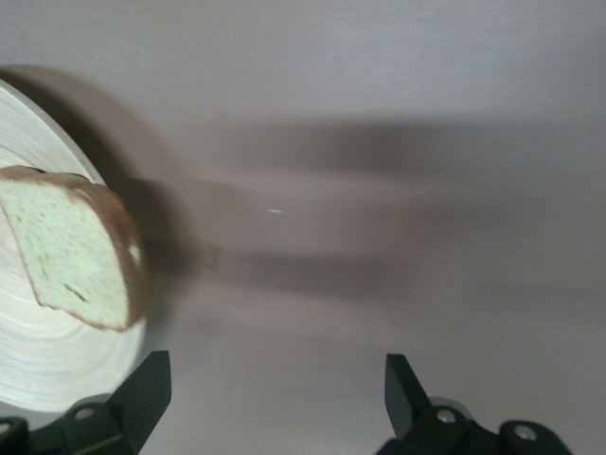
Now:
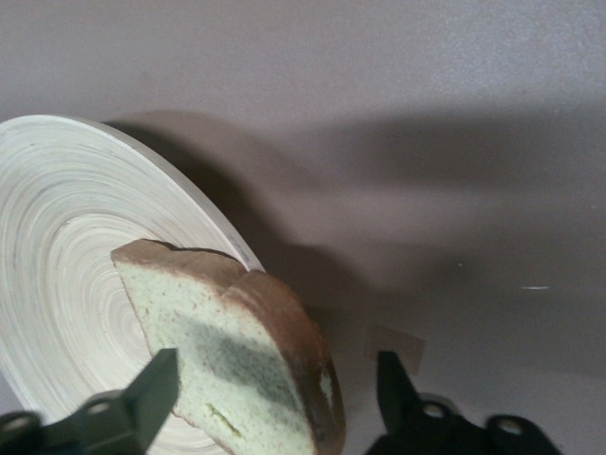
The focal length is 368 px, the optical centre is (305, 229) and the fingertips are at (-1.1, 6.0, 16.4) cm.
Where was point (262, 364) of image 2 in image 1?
[96, 241]
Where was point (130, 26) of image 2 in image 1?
out of view
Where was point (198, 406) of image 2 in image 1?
[58, 288]
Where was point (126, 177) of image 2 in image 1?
[5, 115]
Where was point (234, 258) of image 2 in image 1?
[85, 177]
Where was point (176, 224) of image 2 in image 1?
[46, 154]
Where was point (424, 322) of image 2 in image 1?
[220, 234]
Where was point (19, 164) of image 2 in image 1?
out of view
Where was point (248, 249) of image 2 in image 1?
[96, 173]
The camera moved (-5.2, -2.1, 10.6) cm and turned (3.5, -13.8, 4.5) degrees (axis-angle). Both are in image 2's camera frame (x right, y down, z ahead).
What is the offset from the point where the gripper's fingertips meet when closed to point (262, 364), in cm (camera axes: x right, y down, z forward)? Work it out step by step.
In image 1: (96, 241)
Lens distortion: small
Corrected for the turn = (96, 241) rotated by (-3.5, 13.8, -4.5) degrees = (202, 273)
Disparity in y = 273 - 364 = -91 px
Pixels from centre = 273 - 229 = 44 px
Depth = (focal length × move down - pixels from centre × move ahead) / disparity = (368 × (-2.1) - 44 × 10.6) / (-91) = (-772.8 - 466.4) / (-91) = -1239.2 / (-91) = 13.6 cm
Right of the camera = (x - centre x) × depth / focal length = (262 - 305) × 13.6 / 368 = -1.6 cm
Down from the camera = (y - centre y) × depth / focal length = (364 - 229) × 13.6 / 368 = 5.0 cm
Offset = (right, down, depth) - fingertips = (-1.6, 5.0, 13.6) - (-1.1, 6.0, 16.4) = (-0.5, -1.0, -2.8) cm
Between the fingers? maybe
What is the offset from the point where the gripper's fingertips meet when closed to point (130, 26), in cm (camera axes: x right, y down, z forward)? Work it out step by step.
In image 1: out of view, so can't triangulate
Depth by eye ≈ 19.4 cm
Right of the camera ≈ -9.4 cm
Down from the camera ≈ -10.8 cm
Offset = (right, down, depth) - fingertips = (-9.4, -10.8, 19.4) - (-1.1, 6.0, 16.4) = (-8.3, -16.8, 3.0) cm
Between the fingers? no
